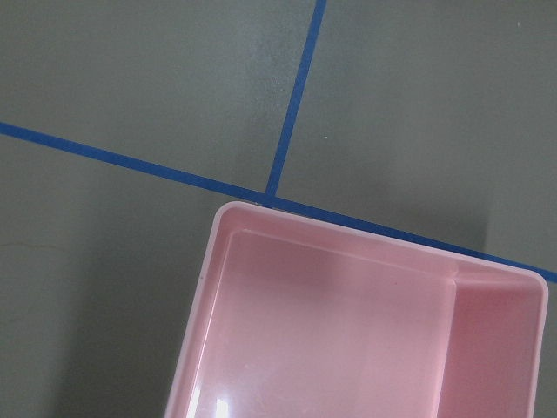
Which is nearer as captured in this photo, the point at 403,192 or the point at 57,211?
the point at 57,211

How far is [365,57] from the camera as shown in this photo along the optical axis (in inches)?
15.87

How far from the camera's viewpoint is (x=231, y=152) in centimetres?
37.7

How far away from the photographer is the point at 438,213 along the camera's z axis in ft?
1.285

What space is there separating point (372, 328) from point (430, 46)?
28.8cm

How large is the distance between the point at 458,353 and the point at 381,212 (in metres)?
0.142

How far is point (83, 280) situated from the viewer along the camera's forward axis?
35.0cm

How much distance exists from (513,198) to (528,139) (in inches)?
2.54

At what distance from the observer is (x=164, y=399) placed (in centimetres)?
34.4

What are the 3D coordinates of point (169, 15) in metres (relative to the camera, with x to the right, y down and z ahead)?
(-0.106, -0.186, 0.387)

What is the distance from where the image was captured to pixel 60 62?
371 mm

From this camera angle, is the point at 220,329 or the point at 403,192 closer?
the point at 220,329

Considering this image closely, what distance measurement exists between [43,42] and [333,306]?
1.188 ft

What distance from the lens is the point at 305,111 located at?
390 mm

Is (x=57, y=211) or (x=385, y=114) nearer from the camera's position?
(x=57, y=211)

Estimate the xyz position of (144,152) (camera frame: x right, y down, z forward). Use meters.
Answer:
(-0.124, -0.050, 0.369)

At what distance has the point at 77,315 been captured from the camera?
346mm

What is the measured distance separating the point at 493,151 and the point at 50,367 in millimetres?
458

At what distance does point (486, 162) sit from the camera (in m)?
0.404

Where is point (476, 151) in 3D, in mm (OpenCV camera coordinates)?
(198, -57, 404)

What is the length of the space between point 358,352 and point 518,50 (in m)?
0.352
